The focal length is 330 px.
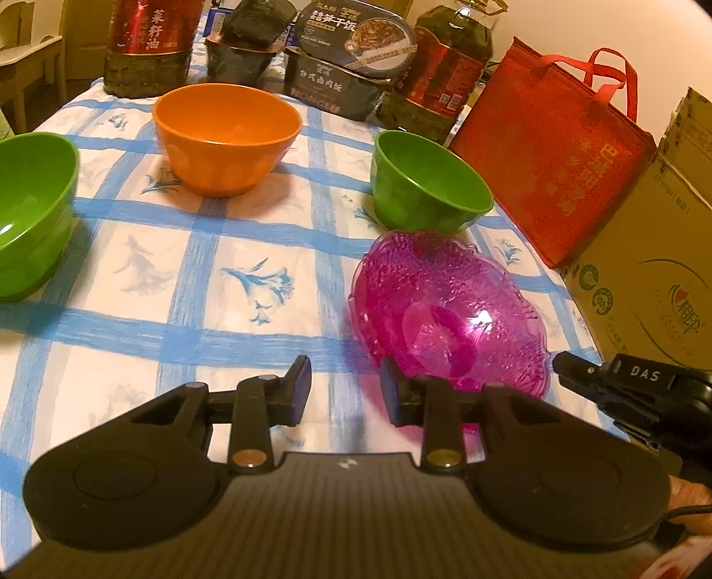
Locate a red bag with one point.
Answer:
[552,165]

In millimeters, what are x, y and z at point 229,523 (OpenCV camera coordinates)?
(-20, 40, 41)

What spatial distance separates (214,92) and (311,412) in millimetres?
333

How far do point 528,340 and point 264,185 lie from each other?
302mm

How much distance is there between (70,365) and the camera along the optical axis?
15.3 cm

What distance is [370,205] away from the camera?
0.378 meters

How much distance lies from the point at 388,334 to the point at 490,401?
16.3 centimetres

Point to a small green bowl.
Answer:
(427, 183)

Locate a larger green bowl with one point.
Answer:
(31, 209)

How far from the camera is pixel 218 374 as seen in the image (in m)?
0.195

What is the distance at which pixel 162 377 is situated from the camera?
178 mm

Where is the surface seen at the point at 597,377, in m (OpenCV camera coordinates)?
(0.162, 0.062, 0.163)

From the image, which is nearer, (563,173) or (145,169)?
(145,169)

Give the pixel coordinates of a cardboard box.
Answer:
(654, 285)

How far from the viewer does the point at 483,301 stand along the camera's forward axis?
304 millimetres

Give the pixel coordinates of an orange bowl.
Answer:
(227, 134)

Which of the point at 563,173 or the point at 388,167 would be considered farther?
the point at 563,173

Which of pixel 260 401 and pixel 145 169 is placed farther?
pixel 145 169

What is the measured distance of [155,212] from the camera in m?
0.256

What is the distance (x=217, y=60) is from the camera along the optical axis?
1.374ft

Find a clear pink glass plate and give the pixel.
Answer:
[445, 307]

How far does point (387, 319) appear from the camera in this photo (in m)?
0.259

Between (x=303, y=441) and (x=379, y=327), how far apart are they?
3.74 inches
